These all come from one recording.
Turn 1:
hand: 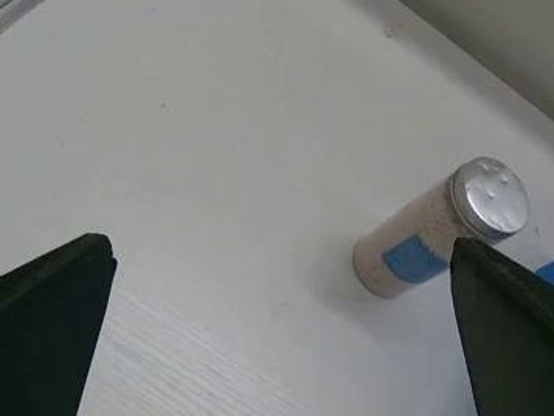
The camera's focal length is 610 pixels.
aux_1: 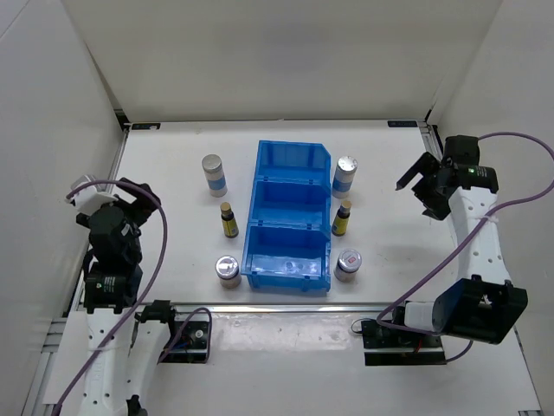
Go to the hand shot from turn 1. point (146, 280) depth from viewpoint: 45 centimetres
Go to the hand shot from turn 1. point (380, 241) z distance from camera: 49 centimetres
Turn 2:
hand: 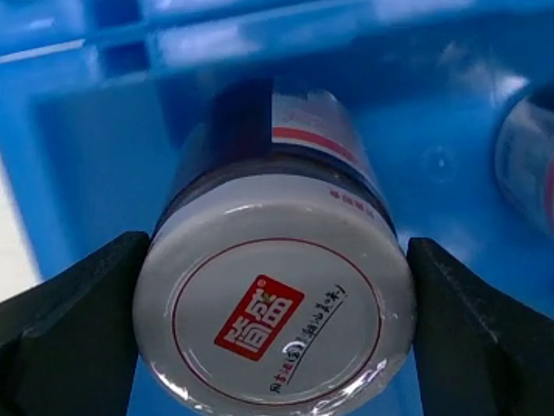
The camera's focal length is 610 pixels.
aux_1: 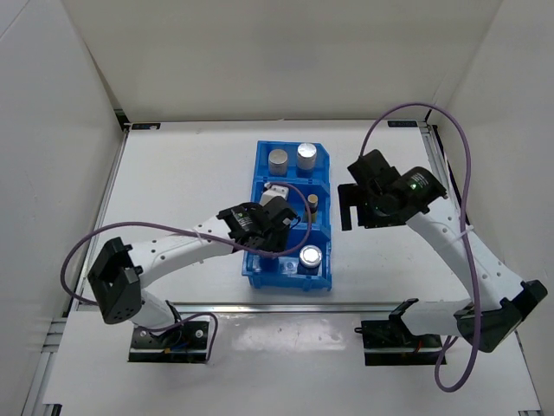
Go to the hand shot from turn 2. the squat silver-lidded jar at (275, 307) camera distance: 12 centimetres
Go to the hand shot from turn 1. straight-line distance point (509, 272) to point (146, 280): 36 centimetres
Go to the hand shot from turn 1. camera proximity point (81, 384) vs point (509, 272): point (509, 272)
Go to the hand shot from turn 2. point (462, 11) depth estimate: 13 centimetres
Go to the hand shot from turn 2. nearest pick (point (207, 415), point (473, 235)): point (207, 415)
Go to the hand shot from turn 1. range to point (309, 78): 59 centimetres
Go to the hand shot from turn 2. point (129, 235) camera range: 14 centimetres
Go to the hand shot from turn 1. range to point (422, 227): 44 centimetres
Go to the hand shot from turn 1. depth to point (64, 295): 12 centimetres
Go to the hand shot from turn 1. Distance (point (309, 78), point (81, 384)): 49 centimetres
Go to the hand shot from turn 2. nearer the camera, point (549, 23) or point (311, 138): point (311, 138)
